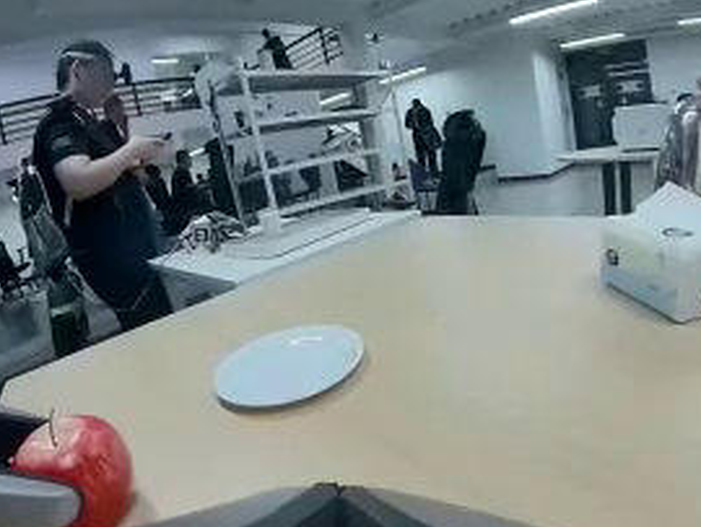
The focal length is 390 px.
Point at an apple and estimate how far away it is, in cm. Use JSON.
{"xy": [73, 450], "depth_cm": 20.1}
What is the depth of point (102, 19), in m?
2.558
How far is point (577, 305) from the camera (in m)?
0.380
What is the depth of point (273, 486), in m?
0.242
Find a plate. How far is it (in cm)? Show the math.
Location: (286, 367)
Edge pixels: (214, 385), (362, 348)
Size in pixels = √((362 − 214)² + (385 − 348)²) = 153 px
Actual size ≈ 15.0 cm
Distance from the camera = focal length × actual size ÷ size in pixels = 390 × 15.0 ÷ 153 = 38.2 cm
